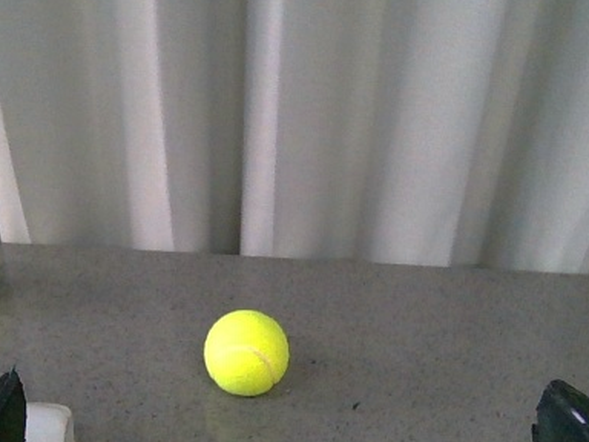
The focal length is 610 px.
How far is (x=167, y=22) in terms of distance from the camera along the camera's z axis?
56.1cm

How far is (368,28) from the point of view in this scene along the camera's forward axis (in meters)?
0.602

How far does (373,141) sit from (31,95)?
1.169ft

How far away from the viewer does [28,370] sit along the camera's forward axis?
49.3 centimetres

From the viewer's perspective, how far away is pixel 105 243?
0.718 meters

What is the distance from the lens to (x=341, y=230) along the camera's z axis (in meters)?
0.714

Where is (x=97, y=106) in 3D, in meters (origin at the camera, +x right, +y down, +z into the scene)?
(-0.208, -0.121, 0.634)

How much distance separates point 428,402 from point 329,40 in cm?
33.7

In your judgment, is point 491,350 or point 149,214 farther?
point 149,214

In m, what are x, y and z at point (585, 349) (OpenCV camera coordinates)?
(0.267, 0.119, 0.592)

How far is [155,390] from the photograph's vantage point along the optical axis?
48.4cm

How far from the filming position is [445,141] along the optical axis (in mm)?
636

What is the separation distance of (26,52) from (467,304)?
507 millimetres

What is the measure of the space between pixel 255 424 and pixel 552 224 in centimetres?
42.2

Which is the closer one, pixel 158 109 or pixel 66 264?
pixel 158 109

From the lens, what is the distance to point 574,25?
617mm

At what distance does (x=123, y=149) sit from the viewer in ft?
2.132

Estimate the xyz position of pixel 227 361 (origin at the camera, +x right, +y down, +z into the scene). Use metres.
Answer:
(-0.051, 0.107, 0.459)

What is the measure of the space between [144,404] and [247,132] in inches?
11.72

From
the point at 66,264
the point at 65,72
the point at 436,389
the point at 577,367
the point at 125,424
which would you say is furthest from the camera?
the point at 66,264

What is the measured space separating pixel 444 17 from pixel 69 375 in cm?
46.0

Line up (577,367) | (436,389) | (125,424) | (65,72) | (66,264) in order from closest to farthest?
1. (125,424)
2. (436,389)
3. (577,367)
4. (65,72)
5. (66,264)

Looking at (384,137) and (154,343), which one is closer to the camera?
(154,343)
